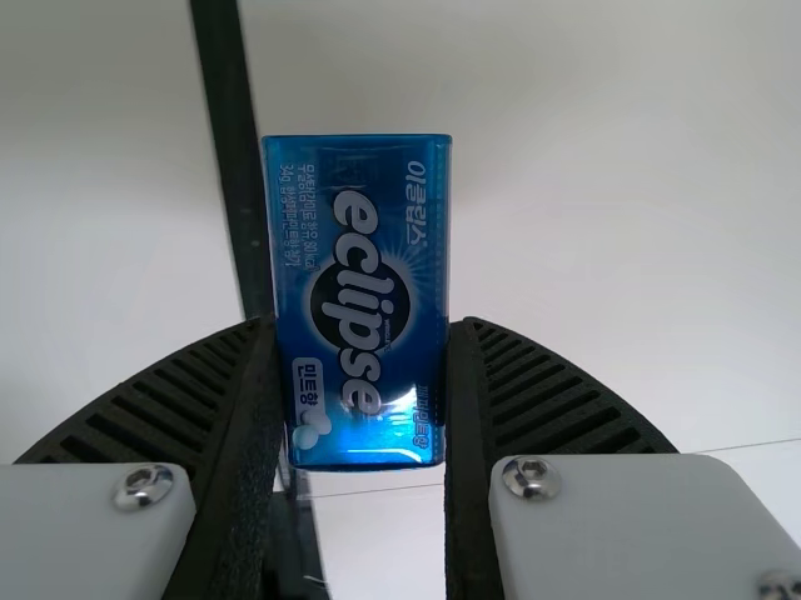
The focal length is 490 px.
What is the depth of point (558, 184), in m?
0.21
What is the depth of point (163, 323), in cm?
21.0
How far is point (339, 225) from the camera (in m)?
0.10
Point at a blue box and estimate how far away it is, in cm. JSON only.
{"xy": [357, 203], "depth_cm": 9.7}
